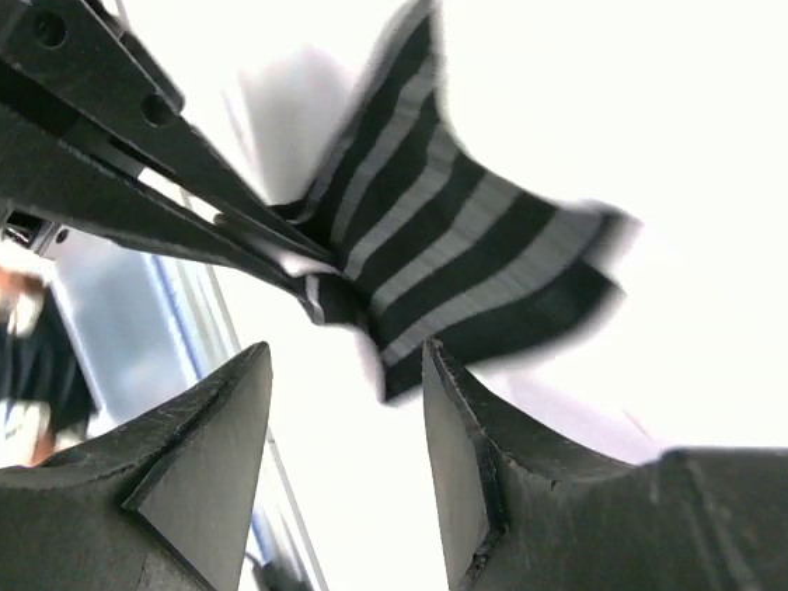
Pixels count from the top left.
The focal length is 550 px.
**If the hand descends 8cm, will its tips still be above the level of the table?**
no

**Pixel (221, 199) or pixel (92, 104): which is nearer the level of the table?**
pixel (221, 199)

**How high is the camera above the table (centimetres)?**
11.9

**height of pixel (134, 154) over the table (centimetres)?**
6.6

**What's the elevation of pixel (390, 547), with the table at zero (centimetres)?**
0.0

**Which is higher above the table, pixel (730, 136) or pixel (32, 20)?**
pixel (32, 20)

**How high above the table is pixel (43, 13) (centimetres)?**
8.3

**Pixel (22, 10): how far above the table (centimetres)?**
8.7

